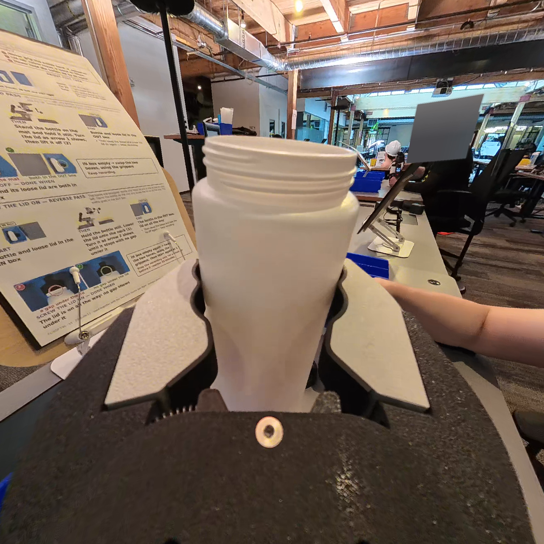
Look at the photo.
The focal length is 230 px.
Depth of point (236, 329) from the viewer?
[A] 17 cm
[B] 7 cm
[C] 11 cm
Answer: C
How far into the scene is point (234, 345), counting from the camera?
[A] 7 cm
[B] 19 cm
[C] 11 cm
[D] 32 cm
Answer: C
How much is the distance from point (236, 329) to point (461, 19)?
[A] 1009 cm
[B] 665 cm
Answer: B
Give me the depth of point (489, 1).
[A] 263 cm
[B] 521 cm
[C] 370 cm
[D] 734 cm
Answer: C
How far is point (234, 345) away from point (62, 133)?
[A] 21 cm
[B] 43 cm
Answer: B
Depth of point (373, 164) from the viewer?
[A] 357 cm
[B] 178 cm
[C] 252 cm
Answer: A
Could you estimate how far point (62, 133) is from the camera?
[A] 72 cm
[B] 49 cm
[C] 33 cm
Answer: C
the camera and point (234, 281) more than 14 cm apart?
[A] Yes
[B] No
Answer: B
